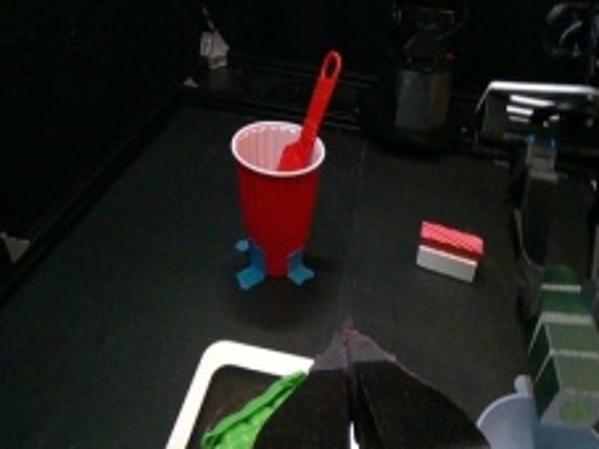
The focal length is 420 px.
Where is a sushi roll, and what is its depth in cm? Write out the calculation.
Location: (455, 254)
Edge pixels: (420, 243), (478, 260)
Span in pixels = sqrt((478 - 420)^2 + (260 - 243)^2) = 60 px
Real span ≈ 7.1 cm
Distance from the camera = focal length * real span / span in pixels = 420 * 7.1 / 60 = 49.7 cm
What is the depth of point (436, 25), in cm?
64.8
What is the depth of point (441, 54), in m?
0.67
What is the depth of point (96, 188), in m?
0.56
